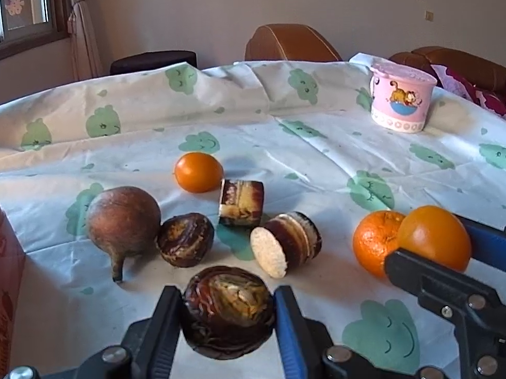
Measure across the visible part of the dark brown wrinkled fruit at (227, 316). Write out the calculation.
Real span ≈ 3.4 cm
Edges: (221, 359), (235, 267)
Apparent span = √((235 - 221)² + (359 - 267)²) = 93 px
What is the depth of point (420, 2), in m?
1.860
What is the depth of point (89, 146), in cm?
33.4
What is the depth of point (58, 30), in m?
1.709
